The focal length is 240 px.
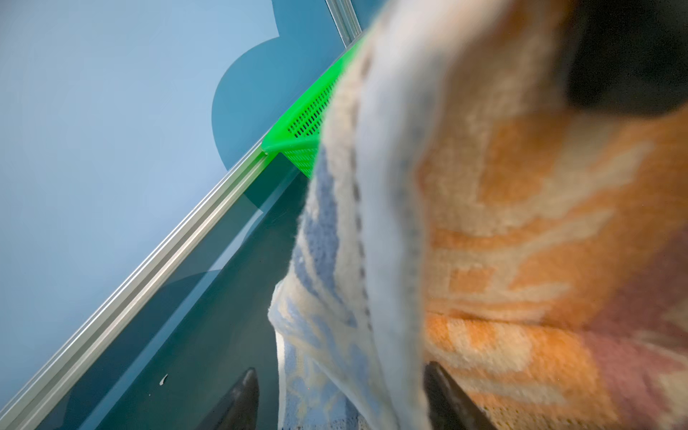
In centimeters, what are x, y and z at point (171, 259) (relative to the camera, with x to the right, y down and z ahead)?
(-21.3, 2.9, 30.5)

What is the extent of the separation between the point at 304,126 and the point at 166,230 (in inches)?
9.68

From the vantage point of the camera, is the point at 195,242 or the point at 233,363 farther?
the point at 195,242

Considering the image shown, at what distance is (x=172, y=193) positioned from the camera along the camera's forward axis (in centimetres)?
33.4

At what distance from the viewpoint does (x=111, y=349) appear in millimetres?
298

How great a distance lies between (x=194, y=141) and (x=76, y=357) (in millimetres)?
272

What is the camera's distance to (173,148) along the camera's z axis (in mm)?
330

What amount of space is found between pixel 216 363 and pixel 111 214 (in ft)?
0.707

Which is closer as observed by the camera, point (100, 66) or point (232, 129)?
point (100, 66)

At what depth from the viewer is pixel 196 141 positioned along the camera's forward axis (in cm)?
34.9

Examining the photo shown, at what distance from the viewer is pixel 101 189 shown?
285 mm

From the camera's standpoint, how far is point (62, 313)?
0.270 metres

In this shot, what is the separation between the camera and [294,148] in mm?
274

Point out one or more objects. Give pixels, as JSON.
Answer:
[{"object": "towel", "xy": [484, 223]}]

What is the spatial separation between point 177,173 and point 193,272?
0.437 feet

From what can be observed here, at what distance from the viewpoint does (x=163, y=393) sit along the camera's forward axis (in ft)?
0.865

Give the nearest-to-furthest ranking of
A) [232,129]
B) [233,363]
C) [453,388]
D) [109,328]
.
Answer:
[453,388] → [233,363] → [109,328] → [232,129]

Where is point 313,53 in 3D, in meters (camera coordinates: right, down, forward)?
(-0.051, -0.334, 0.474)
